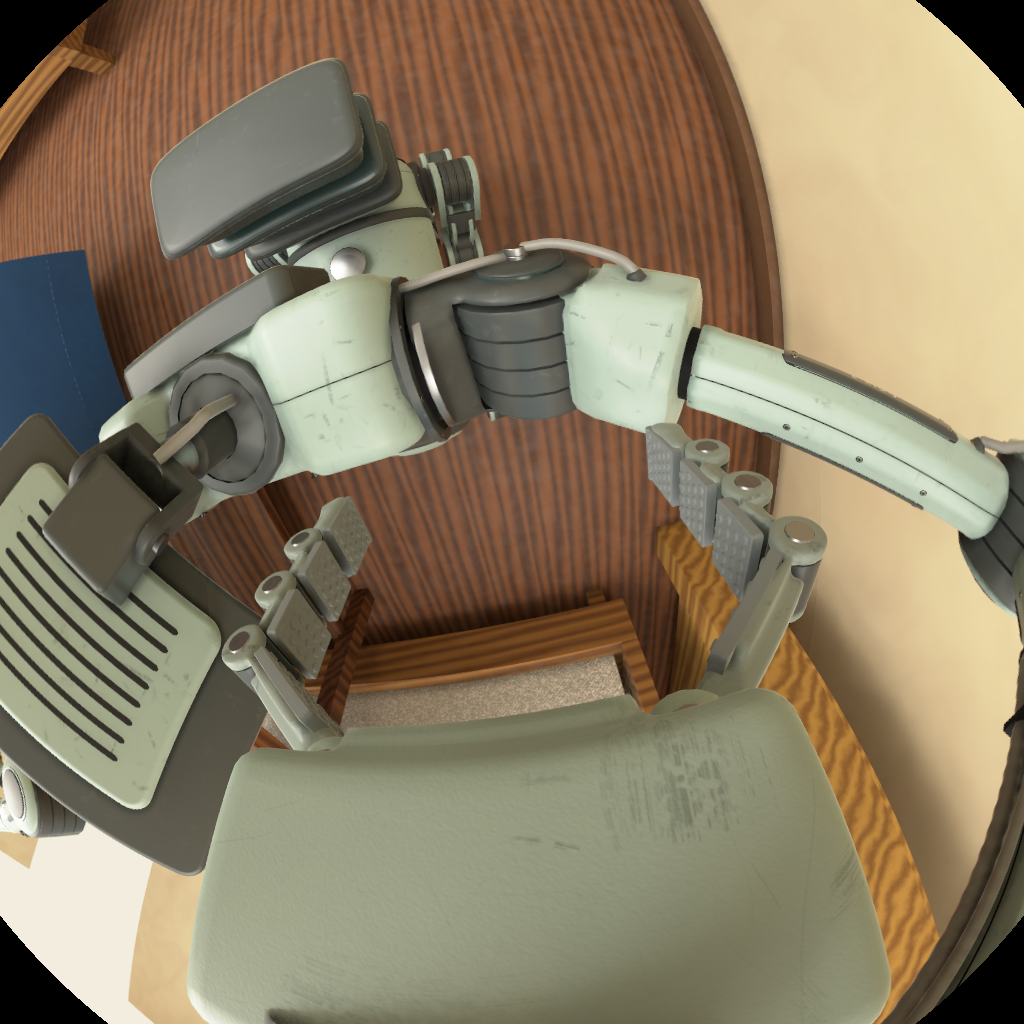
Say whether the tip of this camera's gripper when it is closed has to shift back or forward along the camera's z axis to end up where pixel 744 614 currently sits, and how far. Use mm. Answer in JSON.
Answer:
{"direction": "back", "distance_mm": 87}

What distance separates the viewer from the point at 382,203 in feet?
1.241

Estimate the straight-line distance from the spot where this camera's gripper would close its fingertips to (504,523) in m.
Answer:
1.080

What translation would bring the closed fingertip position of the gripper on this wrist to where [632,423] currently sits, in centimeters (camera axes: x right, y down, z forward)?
(6.9, -3.7, 4.9)

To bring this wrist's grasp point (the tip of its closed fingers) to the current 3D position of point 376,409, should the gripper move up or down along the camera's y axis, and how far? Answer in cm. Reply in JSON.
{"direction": "up", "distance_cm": 4.4}

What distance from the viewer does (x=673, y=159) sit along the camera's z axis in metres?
0.676

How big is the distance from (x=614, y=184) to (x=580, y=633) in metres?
1.293

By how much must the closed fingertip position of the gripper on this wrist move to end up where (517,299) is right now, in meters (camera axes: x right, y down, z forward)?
(0.008, -0.099, 0.033)

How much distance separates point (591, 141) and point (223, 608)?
1159mm

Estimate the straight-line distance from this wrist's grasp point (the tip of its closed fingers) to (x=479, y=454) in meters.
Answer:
0.971

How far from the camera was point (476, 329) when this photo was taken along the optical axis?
202 mm

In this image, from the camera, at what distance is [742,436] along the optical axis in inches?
43.58

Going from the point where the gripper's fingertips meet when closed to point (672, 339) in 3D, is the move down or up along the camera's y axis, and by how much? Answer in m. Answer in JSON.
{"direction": "up", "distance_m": 0.069}

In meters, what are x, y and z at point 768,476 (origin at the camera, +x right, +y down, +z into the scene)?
(0.843, -0.117, 1.100)

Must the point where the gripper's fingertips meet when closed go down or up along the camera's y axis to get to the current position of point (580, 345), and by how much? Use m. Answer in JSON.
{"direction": "up", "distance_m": 0.076}

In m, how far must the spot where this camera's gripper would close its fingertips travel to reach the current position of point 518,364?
0.098

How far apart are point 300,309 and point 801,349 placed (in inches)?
45.39

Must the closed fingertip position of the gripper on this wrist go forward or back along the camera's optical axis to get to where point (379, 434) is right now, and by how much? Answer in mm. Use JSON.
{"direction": "forward", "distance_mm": 54}

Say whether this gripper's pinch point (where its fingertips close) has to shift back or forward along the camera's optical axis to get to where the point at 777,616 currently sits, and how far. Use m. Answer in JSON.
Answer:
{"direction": "back", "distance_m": 0.085}

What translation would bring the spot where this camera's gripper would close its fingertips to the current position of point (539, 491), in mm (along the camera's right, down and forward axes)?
(87, -51, 1027)
